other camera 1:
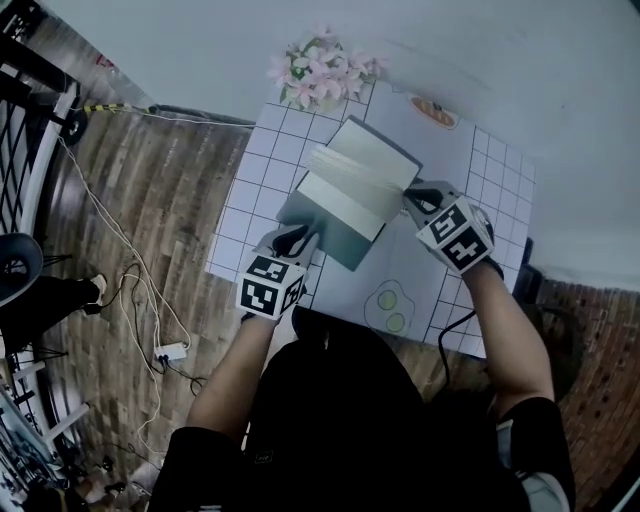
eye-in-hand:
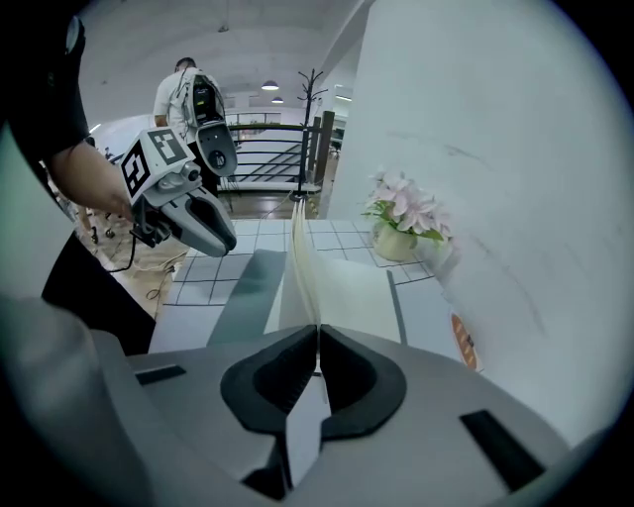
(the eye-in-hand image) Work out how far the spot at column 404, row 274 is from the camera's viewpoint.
From the lens, the spot at column 404, row 274 is about 32.6 centimeters away.

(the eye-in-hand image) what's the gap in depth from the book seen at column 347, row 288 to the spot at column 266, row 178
Relative to the book seen at column 347, row 288, the spot at column 266, row 178 is further back by 219.6 centimeters.

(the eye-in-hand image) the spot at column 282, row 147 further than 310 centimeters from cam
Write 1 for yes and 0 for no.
0

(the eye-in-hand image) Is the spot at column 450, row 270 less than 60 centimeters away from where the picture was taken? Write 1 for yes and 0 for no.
1

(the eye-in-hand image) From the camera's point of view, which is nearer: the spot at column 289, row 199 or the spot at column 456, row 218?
Looking at the spot at column 289, row 199 and the spot at column 456, row 218, the camera sits closer to the spot at column 456, row 218.

